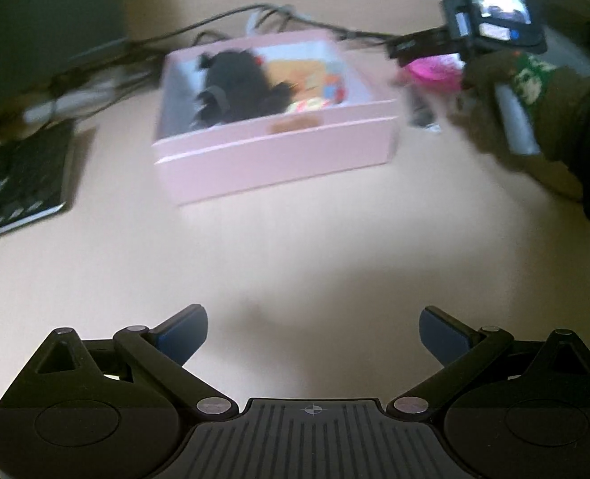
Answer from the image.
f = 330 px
[request] Tell me how far into the scene point 351,119 sits, measured from the camera. Use centimetres.
[reply] Around 25.0 cm
[request] Tell me how far into the scene point 215,38 sits, measured from the camera. Use centimetres.
[reply] Around 42.6 cm
[request] Tell me how far into the scene point 279,105 sits, measured from the camera. Use centimetres.
[reply] Around 32.4 cm
[request] Tell me how far into the scene point 54,353 sits, measured from the camera. Use centimetres.
[reply] Around 7.4 cm
[request] Tell me how far into the scene point 331,273 sits, measured from the camera. Use centimetres.
[reply] Around 23.4 cm
[request] Tell me how far into the scene point 140,225 sits, measured from the camera. Use centimetres.
[reply] Around 26.6 cm
[request] Let me know the depth of point 512,291. Use centimetres.
[reply] Around 21.4 cm
